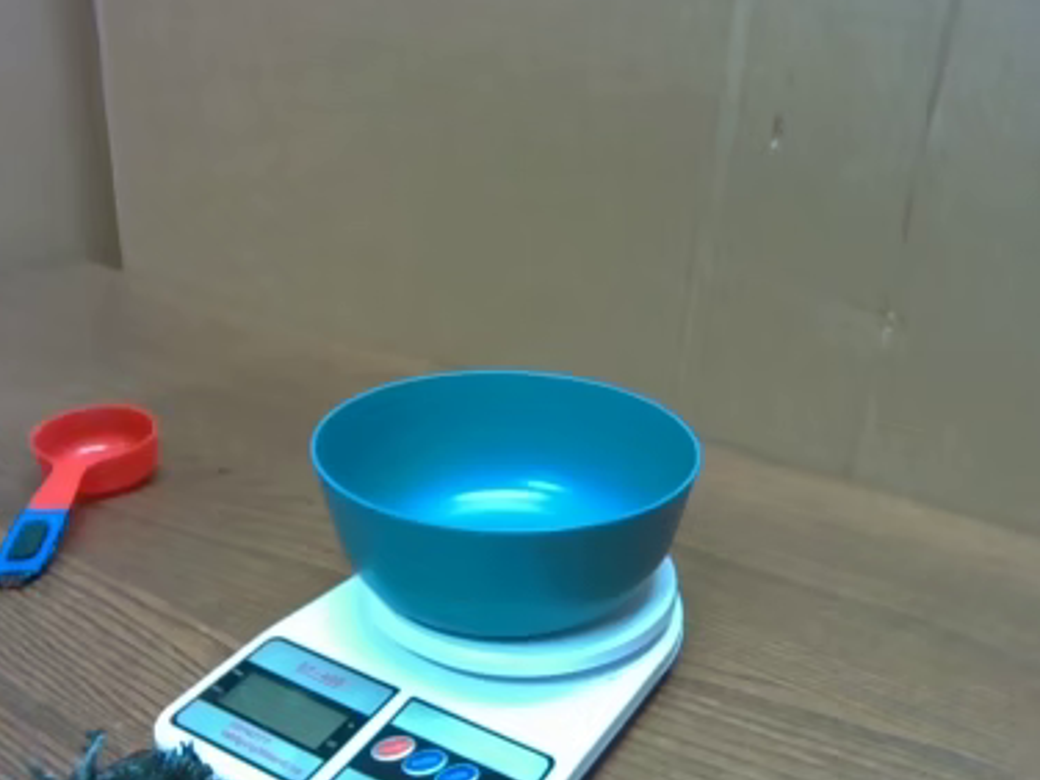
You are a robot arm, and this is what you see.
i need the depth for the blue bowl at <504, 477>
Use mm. 472 mm.
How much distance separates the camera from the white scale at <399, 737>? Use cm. 33.7 cm.
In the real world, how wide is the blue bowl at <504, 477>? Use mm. 136 mm.
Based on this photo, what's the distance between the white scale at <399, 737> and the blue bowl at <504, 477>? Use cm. 16.7 cm.
